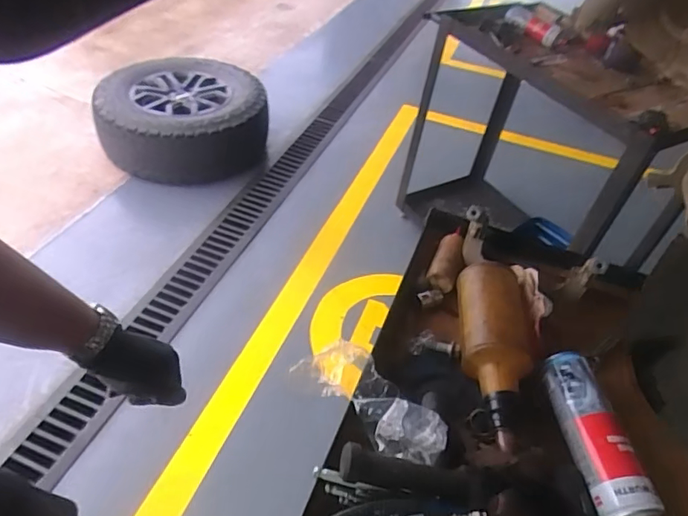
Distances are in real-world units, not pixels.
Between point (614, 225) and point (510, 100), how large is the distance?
3.852ft

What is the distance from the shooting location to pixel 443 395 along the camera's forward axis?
2.113 ft

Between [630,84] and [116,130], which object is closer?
[630,84]

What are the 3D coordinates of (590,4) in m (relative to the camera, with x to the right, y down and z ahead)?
(0.397, -0.410, 0.835)

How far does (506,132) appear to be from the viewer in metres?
2.54

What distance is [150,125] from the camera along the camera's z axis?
2140 millimetres

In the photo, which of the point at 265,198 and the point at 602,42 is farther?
the point at 265,198

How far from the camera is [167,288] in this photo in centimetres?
183.3

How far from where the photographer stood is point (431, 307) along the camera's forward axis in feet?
2.50

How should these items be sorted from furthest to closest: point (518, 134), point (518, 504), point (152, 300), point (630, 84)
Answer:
point (518, 134) > point (152, 300) > point (630, 84) > point (518, 504)

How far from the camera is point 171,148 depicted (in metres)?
2.16

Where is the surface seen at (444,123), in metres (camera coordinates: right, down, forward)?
(0.549, -0.744, 2.800)

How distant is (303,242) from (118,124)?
0.96 m

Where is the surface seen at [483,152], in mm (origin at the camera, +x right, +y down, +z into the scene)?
(713, -547, 2633)

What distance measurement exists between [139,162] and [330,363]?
6.249 feet

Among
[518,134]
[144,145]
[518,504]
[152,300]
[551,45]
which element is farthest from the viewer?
[518,134]

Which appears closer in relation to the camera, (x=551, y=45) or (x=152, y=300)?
(x=551, y=45)

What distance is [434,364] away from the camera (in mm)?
690

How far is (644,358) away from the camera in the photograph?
364 mm

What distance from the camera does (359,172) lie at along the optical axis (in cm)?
264.8

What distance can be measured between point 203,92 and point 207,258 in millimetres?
980

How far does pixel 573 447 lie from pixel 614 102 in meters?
1.19

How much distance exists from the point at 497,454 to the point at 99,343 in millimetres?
455
